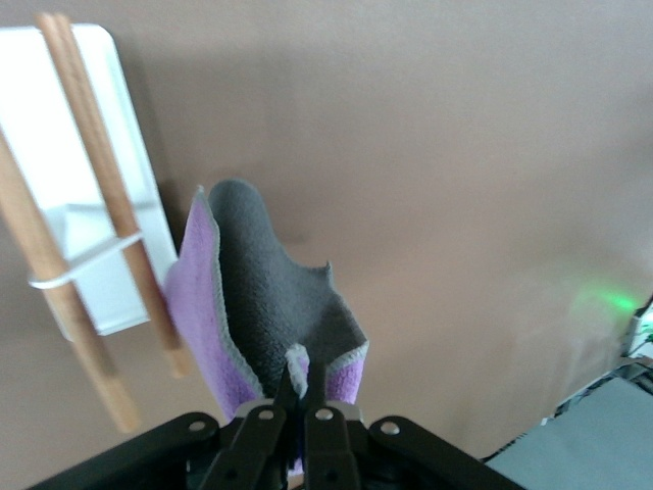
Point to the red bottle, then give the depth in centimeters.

Not in frame.

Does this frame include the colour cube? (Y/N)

N.

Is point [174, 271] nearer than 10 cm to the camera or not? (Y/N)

N.

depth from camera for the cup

Not in the image.

